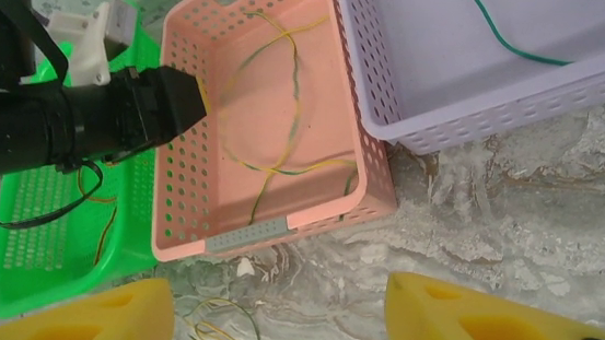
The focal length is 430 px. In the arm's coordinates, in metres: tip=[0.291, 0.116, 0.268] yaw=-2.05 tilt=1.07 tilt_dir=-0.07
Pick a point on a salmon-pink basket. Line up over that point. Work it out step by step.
Salmon-pink basket: at (205, 194)
Spot straight below the gripper: (512, 336)
Offset right in the picture ≈ -0.249 m
Offset up in the picture ≈ 0.145 m
Picture right, in the arm's axes = (cos(yaw), sin(yaw)) = (cos(-2.05), sin(-2.05)) = (-0.461, -0.887)
Picture up, in the arm's axes = (-sin(yaw), cos(yaw)) = (0.887, -0.461)
Move = offset right × picture right + offset up × picture up = -0.249 × (-0.461, -0.887) + 0.145 × (0.887, -0.461) = (0.243, 0.154) m
Goal = tip + move = (0.291, 0.116) + (0.243, 0.154) = (0.534, 0.270) m
Distance to move = √(0.243² + 0.154²) = 0.288 m
Lined up before the move (within 0.02 m)? 0.288 ≥ 0.02, so no
